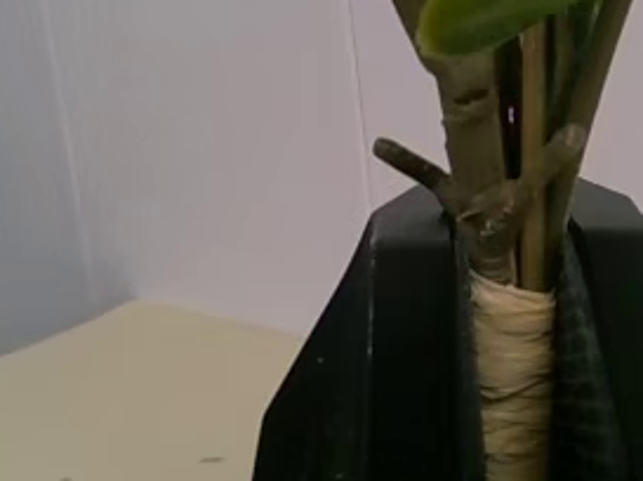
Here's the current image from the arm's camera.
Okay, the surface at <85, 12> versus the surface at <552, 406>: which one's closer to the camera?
the surface at <552, 406>
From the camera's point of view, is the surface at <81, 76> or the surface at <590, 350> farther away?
the surface at <81, 76>
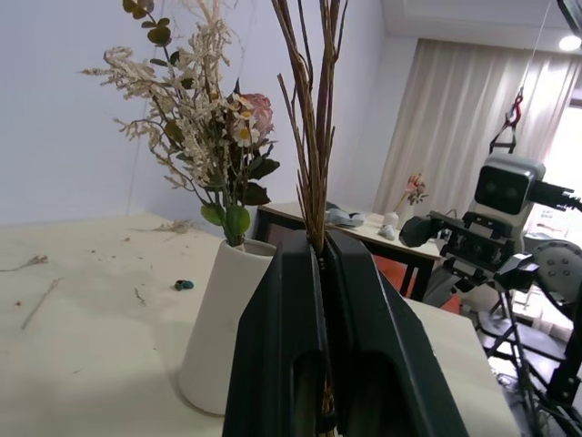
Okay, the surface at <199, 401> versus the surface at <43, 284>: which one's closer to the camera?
the surface at <199, 401>
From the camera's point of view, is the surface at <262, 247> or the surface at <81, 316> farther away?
the surface at <81, 316>
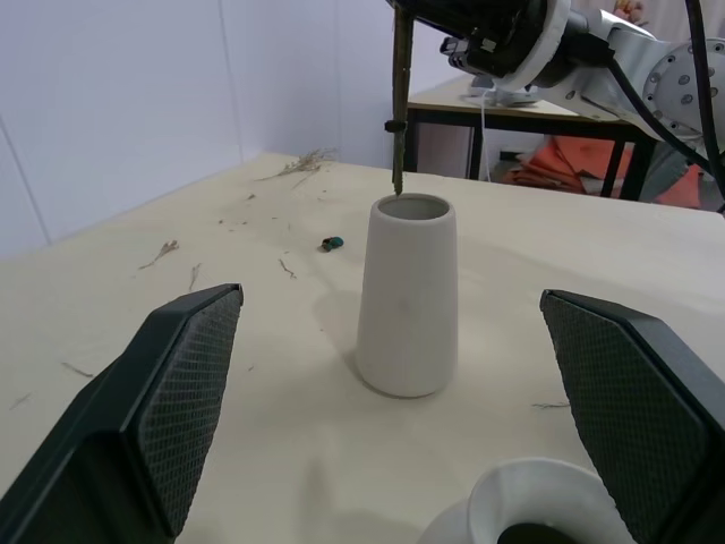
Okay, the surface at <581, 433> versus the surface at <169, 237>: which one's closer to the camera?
the surface at <581, 433>
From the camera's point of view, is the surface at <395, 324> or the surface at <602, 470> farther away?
the surface at <395, 324>
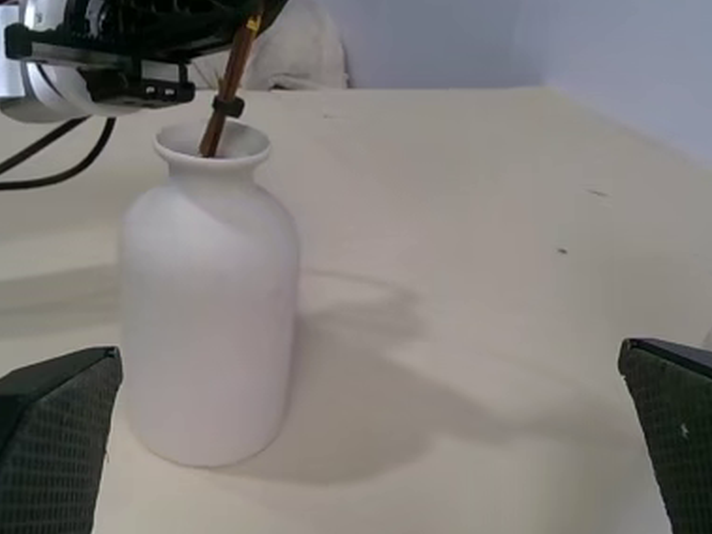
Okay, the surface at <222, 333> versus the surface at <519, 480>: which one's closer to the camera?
the surface at <222, 333>
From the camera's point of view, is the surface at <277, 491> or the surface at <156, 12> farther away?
the surface at <277, 491>
